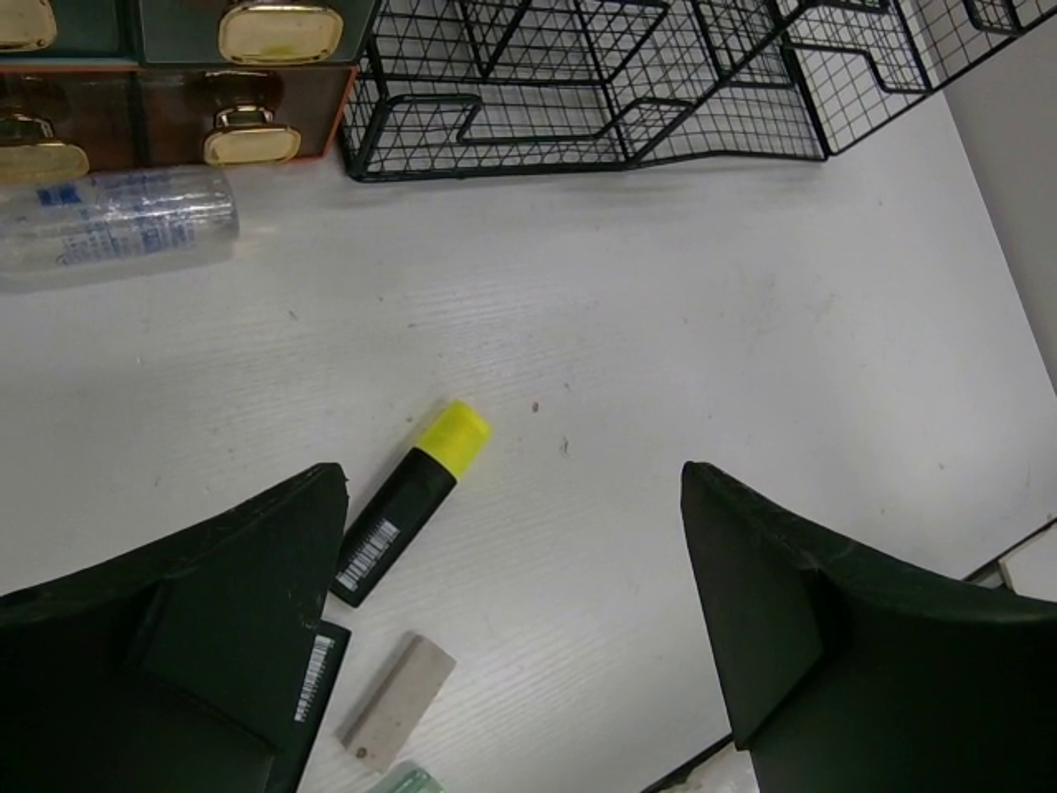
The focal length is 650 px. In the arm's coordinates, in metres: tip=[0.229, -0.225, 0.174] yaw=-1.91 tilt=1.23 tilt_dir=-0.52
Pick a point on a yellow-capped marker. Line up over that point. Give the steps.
Yellow-capped marker: at (412, 499)
Going straight down, the gripper lands at: (358, 534)
Gap right in the picture ≈ 0.023 m
Gap up in the picture ≈ 0.017 m
Picture right, in the arm's axes = (cos(yaw), sin(yaw)) = (cos(-1.91), sin(-1.91)) = (-0.333, -0.943)
Picture up, in the arm's axes = (-sin(yaw), cos(yaw)) = (0.943, -0.333)
Move = gap right × picture right + gap up × picture up = 0.023 × (-0.333, -0.943) + 0.017 × (0.943, -0.333) = (0.008, -0.027) m
Goal = tip + move = (0.229, -0.225) + (0.008, -0.027) = (0.237, -0.252) m
Length of the move = √(0.008² + (-0.027)²) = 0.028 m
Already lined up (within 0.02 m)? 0.028 ≥ 0.02, so no
